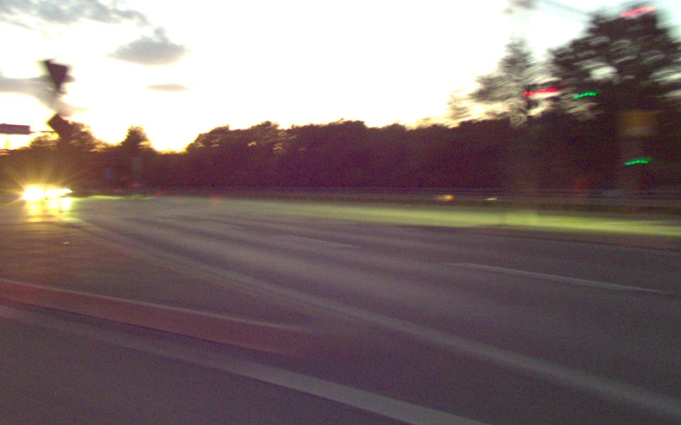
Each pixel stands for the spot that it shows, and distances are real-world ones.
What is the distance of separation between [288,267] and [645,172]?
31282 mm

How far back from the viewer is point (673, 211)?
1102 inches

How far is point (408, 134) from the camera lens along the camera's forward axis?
42.4 m

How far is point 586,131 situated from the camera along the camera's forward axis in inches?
1323

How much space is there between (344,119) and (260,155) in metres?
13.5

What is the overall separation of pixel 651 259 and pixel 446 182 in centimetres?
3378

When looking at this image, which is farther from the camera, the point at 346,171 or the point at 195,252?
the point at 346,171

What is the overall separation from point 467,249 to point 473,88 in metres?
37.7

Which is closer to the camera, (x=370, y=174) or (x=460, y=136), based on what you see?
(x=460, y=136)

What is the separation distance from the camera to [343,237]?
14.0m

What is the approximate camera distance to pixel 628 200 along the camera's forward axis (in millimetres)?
28936

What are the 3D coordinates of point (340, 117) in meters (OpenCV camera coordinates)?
(-0.05, -9.65, 58.79)

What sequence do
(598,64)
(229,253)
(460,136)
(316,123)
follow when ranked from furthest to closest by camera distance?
1. (316,123)
2. (460,136)
3. (598,64)
4. (229,253)

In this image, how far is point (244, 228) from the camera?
1702 cm

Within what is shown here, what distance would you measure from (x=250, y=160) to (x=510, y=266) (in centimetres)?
5959

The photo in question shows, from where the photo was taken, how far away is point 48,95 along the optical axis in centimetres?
717

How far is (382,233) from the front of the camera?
15133mm

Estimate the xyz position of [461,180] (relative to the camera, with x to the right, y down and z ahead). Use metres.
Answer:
(8.75, -2.30, 42.30)

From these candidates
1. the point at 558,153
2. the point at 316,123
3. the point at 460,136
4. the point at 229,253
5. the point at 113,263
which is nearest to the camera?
the point at 113,263

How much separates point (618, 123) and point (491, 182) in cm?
951

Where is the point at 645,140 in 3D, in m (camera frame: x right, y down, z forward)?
(15.93, -3.73, 31.18)

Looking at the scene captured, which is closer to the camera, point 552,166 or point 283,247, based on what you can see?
point 283,247

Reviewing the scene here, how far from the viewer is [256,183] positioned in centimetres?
6435
